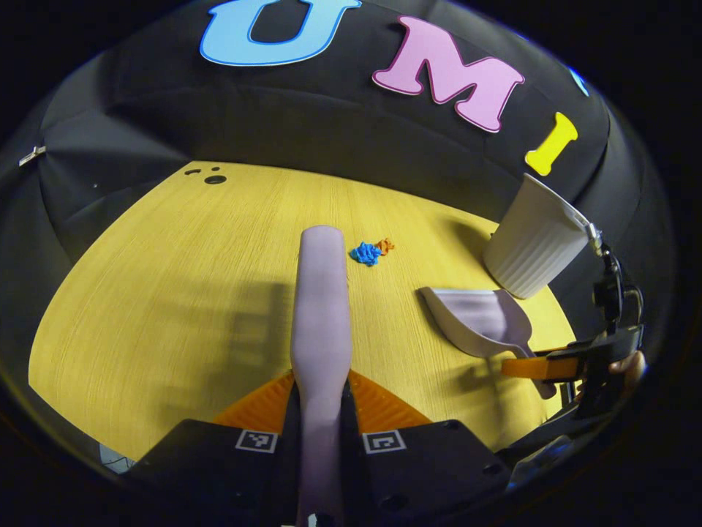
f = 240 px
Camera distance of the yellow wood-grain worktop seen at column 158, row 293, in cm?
22.1 centimetres.
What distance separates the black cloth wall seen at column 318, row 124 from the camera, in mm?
471 millimetres.
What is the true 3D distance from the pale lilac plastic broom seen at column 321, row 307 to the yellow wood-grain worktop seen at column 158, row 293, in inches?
9.8 inches.
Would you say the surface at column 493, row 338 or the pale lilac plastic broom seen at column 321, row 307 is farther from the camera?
The surface at column 493, row 338.
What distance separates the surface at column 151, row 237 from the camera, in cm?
28.1 centimetres.
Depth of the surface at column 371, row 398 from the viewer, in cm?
10.2 centimetres.
